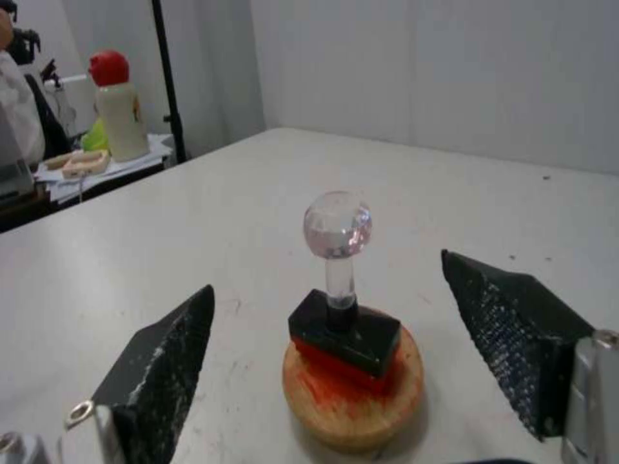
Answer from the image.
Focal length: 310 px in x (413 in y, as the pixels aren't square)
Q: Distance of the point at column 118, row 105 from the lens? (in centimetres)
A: 74.0 cm
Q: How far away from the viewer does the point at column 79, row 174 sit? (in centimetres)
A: 70.6 cm
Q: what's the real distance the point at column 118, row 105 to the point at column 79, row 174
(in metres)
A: 0.149 m
